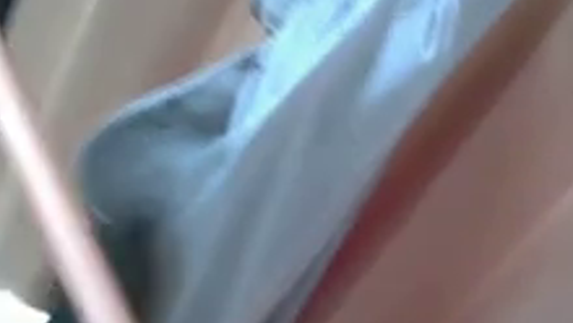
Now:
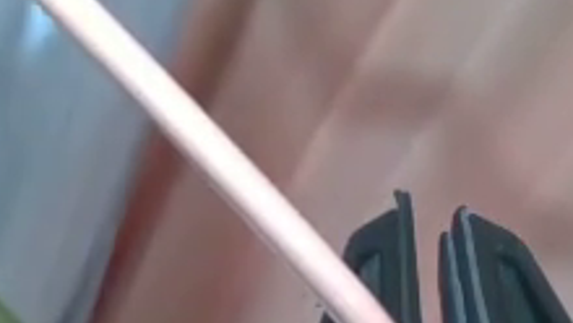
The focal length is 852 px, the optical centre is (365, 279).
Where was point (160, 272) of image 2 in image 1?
[378, 286]
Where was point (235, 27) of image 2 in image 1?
[521, 44]
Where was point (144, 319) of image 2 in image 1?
out of view
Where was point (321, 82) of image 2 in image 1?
out of view
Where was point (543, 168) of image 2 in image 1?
out of view
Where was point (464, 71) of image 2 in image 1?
out of view
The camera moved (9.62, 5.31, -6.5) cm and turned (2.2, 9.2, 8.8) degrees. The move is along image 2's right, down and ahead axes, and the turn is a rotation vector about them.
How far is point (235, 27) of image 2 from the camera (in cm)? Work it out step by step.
In image 1: (521, 44)
Lens distortion: small
Without the rotation = (521, 44) rotated by (-2.2, -9.2, -8.8) degrees = (348, 71)
Shift in x = 348 - 235 = 113 px
Pixels from centre = 348 - 365 = -17 px
Depth = (focal length * move right - pixels from centre * move ahead) / shift = (852 * 9.62 - (-17) * (-6.5)) / 113 = (8196.24 - 110.5) / 113 = 8085.74 / 113 = 71.6 cm
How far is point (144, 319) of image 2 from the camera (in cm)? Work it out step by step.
In image 1: out of view, so can't triangulate
Depth ~ 90.3 cm
